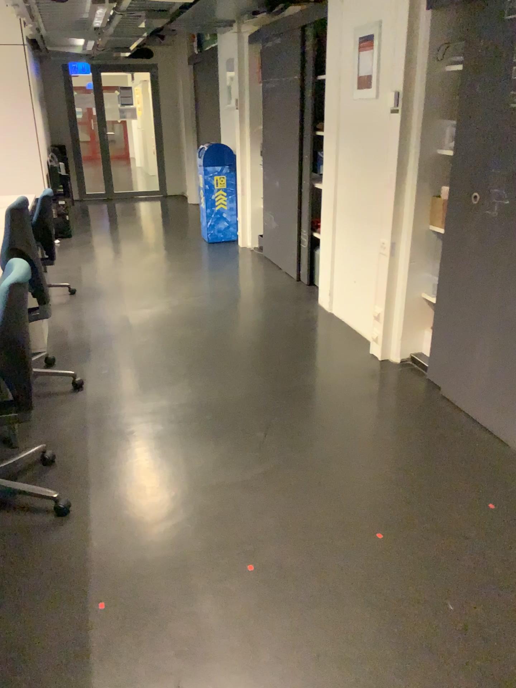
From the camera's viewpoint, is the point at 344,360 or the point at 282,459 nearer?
the point at 282,459

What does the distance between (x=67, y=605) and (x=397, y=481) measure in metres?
1.35

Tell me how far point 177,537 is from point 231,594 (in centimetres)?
34

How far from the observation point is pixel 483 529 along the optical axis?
211 centimetres

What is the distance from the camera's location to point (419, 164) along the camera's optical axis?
308 cm

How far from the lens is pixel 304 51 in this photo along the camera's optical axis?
4.40 m

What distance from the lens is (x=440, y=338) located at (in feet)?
10.0

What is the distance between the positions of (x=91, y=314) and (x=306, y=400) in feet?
6.65

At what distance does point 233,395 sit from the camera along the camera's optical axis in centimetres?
314

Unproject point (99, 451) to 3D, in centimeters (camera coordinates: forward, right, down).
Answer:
(263, -72, 53)

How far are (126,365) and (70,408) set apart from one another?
563mm

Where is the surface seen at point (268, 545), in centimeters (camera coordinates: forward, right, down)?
(206, 4, 75)

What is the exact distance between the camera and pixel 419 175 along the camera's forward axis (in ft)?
10.2

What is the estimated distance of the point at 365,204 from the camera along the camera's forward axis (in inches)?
144

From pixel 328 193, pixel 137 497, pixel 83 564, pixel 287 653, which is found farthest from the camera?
pixel 328 193

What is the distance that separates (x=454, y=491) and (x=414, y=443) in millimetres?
380

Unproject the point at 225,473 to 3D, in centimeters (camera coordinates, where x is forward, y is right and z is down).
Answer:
(248, -13, 59)

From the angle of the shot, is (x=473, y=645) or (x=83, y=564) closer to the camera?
(x=473, y=645)

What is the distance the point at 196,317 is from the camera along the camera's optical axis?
14.0 feet

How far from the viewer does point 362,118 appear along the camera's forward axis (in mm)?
3529

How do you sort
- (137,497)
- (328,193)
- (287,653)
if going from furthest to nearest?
(328,193) > (137,497) > (287,653)

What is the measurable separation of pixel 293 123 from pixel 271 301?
152cm

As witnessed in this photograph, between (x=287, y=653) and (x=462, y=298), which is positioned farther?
(x=462, y=298)
